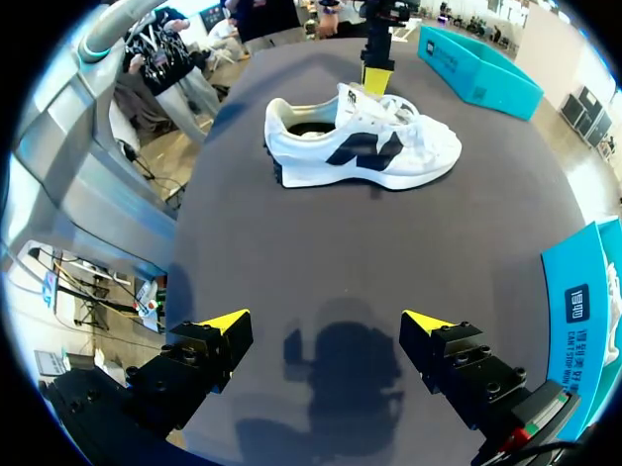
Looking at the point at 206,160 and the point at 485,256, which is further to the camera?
the point at 206,160

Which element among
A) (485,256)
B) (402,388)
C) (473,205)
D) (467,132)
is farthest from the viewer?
(467,132)

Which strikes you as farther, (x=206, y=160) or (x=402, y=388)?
(x=206, y=160)

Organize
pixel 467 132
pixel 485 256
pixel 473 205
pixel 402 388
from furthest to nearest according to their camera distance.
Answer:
pixel 467 132, pixel 473 205, pixel 485 256, pixel 402 388

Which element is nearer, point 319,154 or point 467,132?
point 319,154

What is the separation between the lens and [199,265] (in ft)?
0.938

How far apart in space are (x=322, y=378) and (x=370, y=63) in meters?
0.363

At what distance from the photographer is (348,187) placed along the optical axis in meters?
0.292

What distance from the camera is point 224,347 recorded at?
7.5 cm

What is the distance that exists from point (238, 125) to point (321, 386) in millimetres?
504

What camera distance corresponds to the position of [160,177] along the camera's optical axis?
63.72 inches

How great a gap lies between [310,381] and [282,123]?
0.325 meters

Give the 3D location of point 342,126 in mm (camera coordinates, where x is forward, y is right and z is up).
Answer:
(209, 33, 120)

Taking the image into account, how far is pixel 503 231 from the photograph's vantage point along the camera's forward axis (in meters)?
0.221

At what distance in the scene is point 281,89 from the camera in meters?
0.442

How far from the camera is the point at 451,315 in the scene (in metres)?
0.200

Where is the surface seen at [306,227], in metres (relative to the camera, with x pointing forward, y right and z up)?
(0.279, -0.006, 0.008)

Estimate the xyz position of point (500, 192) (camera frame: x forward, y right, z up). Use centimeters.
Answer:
(24.4, 32.6, 7.5)

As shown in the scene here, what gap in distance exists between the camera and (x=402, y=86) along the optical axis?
15.17 inches

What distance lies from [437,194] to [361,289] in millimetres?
181

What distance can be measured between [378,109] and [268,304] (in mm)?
268

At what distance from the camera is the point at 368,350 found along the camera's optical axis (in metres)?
0.206

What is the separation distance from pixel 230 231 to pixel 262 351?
17.8cm
